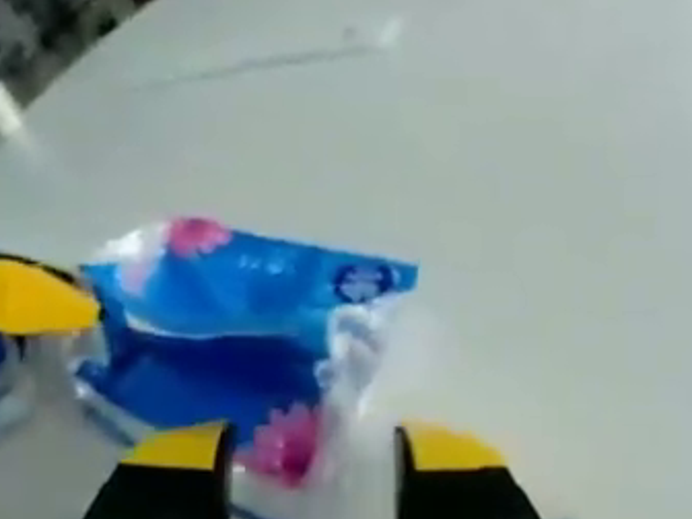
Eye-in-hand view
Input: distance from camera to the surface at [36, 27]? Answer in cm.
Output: 339.6 centimetres.
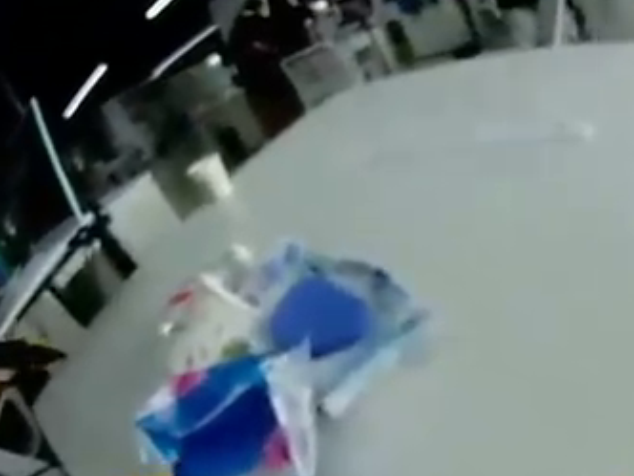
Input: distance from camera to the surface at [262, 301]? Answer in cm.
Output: 40.1 centimetres.
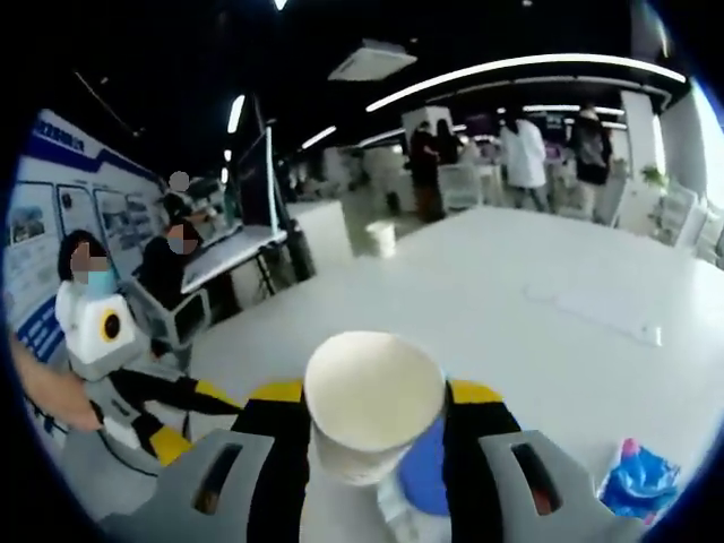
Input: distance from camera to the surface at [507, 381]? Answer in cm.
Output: 23.3 centimetres.
